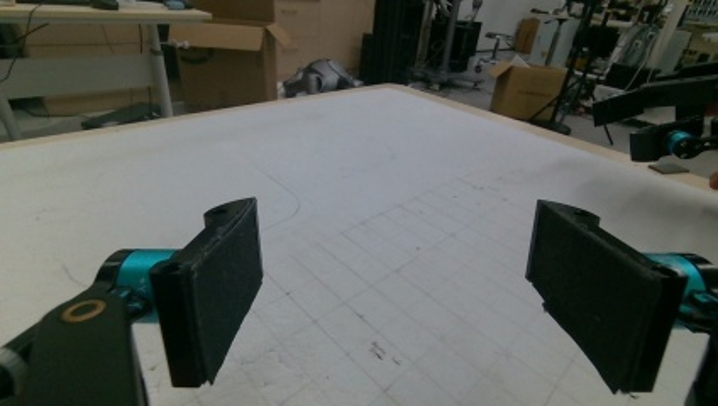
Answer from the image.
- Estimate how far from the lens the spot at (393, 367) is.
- approximately 162 mm
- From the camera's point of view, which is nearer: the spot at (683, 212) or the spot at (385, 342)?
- the spot at (385, 342)
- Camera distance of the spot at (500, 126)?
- approximately 477 mm
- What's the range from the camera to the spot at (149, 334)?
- approximately 166 mm
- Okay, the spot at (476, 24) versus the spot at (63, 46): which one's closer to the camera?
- the spot at (63, 46)
